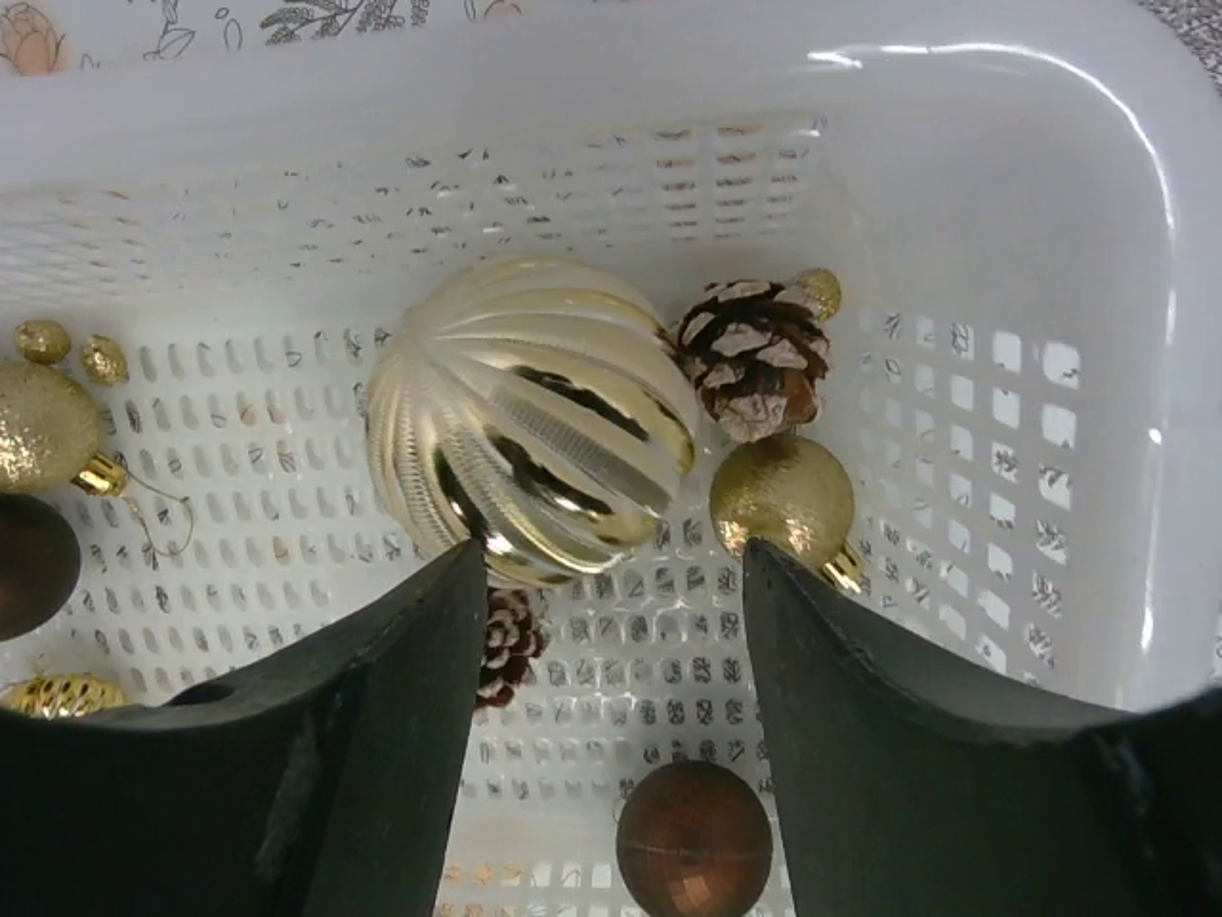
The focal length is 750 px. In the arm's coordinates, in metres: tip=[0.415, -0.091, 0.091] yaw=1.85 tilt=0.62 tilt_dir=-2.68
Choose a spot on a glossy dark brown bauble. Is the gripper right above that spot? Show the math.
Glossy dark brown bauble: at (41, 553)
Spot straight below the gripper: (617, 544)
Error right in the image ≈ -0.179 m
Error up in the image ≈ -0.023 m
Image right, in the arm's axes = (cos(yaw), sin(yaw)) = (cos(1.85), sin(1.85)) = (-0.276, 0.961)
Image up, in the arm's axes = (-sin(yaw), cos(yaw)) = (-0.961, -0.276)
Move = error right × image right + error up × image up = -0.179 × (-0.276, 0.961) + (-0.023) × (-0.961, -0.276) = (0.072, -0.166) m
Target = tip + move = (0.415, -0.091) + (0.072, -0.166) = (0.487, -0.257) m
Distance to move = √(0.072² + (-0.166)²) = 0.181 m
Lined up (within 0.02 m)? 0.181 ≥ 0.02, so no
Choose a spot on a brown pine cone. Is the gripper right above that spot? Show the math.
Brown pine cone: at (753, 342)
Spot straight below the gripper: (617, 544)
Error right in the image ≈ 0.028 m
Error up in the image ≈ 0.040 m
Image right, in the arm's axes = (cos(yaw), sin(yaw)) = (cos(1.85), sin(1.85)) = (-0.276, 0.961)
Image up, in the arm's axes = (-sin(yaw), cos(yaw)) = (-0.961, -0.276)
Move = error right × image right + error up × image up = 0.028 × (-0.276, 0.961) + 0.040 × (-0.961, -0.276) = (-0.046, 0.016) m
Target = tip + move = (0.415, -0.091) + (-0.046, 0.016) = (0.369, -0.075) m
Distance to move = √((-0.046)² + 0.016²) = 0.049 m
Lined up (within 0.02 m)? 0.049 ≥ 0.02, so no
